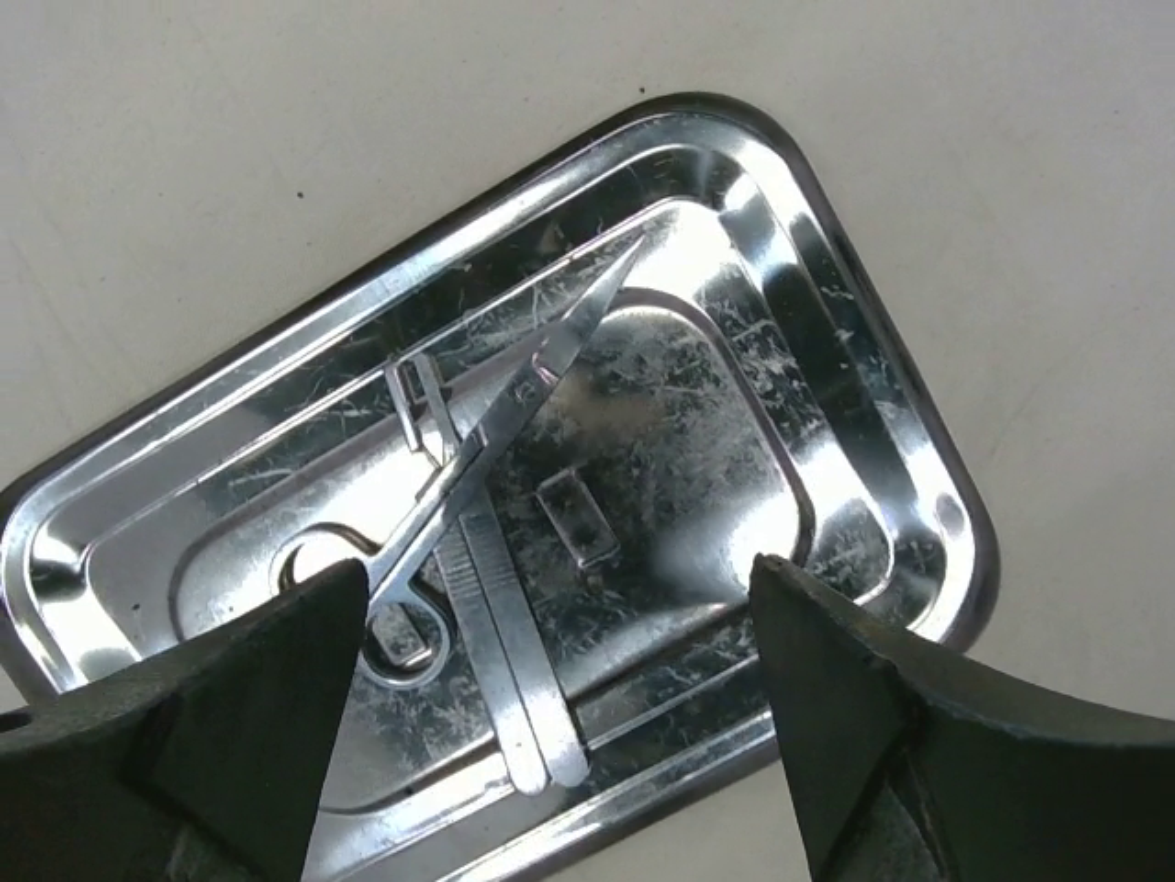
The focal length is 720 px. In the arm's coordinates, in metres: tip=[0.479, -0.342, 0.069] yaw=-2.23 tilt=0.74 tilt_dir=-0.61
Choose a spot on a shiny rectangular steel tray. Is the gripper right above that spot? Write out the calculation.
Shiny rectangular steel tray: at (744, 412)
Spot straight below the gripper: (574, 523)
Error right in the image ≈ 0.044 m
Error up in the image ≈ 0.030 m
Image right, in the arm's axes = (cos(yaw), sin(yaw)) = (cos(-2.23), sin(-2.23)) = (-0.612, -0.790)
Image up, in the arm's axes = (-sin(yaw), cos(yaw)) = (0.790, -0.612)
Move = error right · image right + error up · image up = 0.044 · (-0.612, -0.790) + 0.030 · (0.790, -0.612) = (-0.003, -0.053) m
New position = tip + move = (0.479, -0.342) + (-0.003, -0.053) = (0.476, -0.395) m
Length of the move = √((-0.003)² + (-0.053)²) = 0.053 m
Lined up (within 0.02 m)? 0.053 ≥ 0.02, so no
